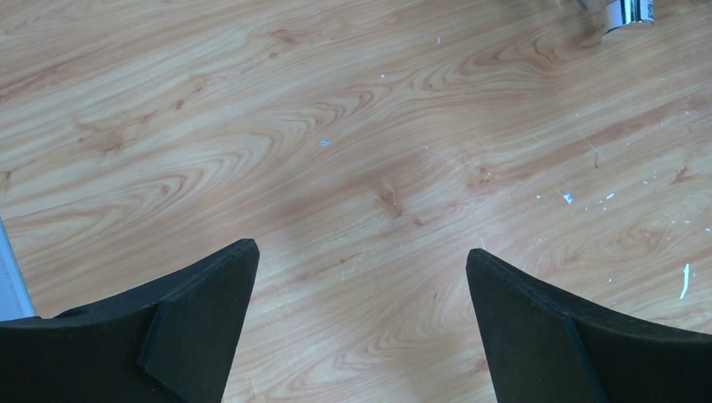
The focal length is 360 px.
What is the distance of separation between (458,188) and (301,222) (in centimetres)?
14.6

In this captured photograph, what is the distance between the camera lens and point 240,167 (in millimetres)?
326

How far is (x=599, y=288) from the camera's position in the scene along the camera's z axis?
0.335 metres

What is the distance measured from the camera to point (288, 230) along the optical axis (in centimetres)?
32.5

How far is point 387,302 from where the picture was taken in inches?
12.81

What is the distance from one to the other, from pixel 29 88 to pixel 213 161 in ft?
0.578

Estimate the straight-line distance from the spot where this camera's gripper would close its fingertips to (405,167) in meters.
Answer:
0.196

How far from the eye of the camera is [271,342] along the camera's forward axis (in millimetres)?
319

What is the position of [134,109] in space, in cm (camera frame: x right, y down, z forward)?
(-20.6, -8.6, 32.4)

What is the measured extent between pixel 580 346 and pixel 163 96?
1.190 feet

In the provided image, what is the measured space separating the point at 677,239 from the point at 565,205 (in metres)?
0.115

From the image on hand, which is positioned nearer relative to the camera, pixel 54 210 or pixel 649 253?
pixel 54 210

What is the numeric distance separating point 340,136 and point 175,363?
0.266 metres

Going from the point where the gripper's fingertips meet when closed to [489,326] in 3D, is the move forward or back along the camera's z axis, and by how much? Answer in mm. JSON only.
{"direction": "back", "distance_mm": 30}

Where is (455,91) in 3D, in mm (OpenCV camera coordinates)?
(87, -107, 340)

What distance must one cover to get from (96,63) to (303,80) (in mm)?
188

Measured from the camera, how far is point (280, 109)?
1.086ft

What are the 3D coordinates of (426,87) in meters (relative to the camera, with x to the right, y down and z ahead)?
(0.060, -0.110, 0.339)

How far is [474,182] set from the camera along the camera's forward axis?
1.101 ft

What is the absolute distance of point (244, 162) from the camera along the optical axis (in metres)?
0.327

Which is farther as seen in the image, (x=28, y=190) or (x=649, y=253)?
(x=649, y=253)

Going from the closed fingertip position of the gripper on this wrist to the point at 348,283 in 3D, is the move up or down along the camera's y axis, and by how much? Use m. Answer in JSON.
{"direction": "down", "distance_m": 0.051}

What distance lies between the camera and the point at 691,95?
1.151 feet

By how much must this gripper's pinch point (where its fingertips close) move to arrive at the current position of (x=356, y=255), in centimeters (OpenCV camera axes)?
(-0.5, 2.7, 17.7)
